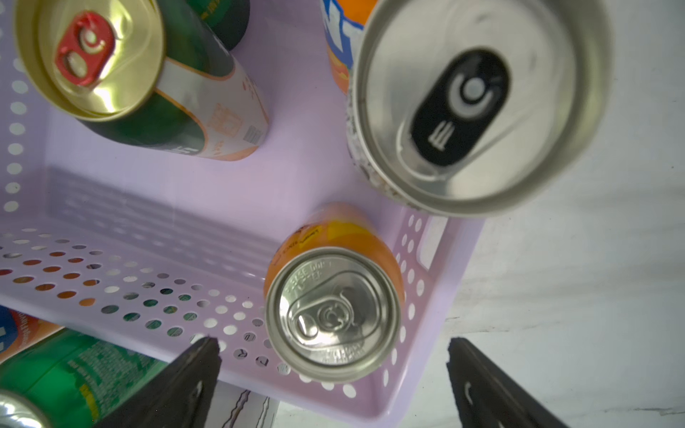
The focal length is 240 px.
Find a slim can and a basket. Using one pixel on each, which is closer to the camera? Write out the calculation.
Slim can: pixel (334, 289), depth: about 9.4 cm
Basket: pixel (141, 238), depth: about 21.6 cm
Depths: 9.4 < 21.6
Answer: slim can
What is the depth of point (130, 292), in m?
0.172
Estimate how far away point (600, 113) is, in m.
0.053
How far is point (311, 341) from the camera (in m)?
0.098
